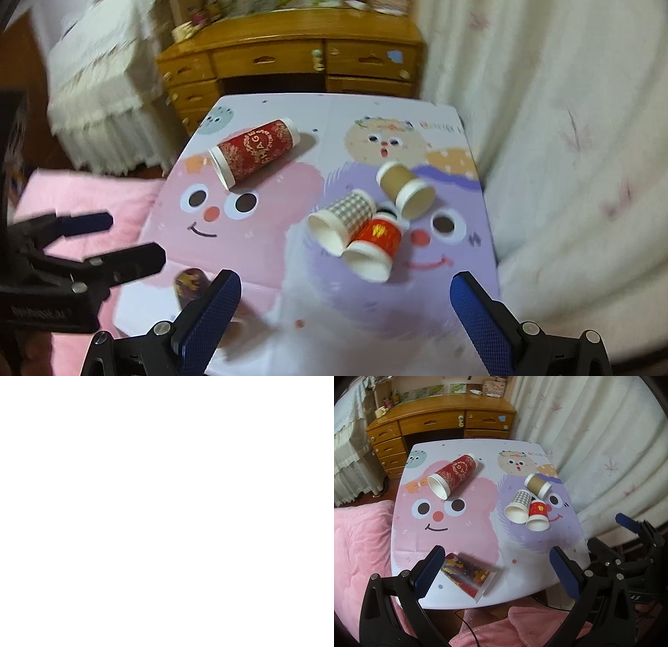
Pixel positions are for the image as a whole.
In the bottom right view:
depth reading for the cartoon-print table near x=480, y=538	0.363 metres
the cartoon-print table near x=480, y=538 distance from the checked cup near x=519, y=506	0.145 metres
measured depth of the tall red cup near x=453, y=473	0.361 metres
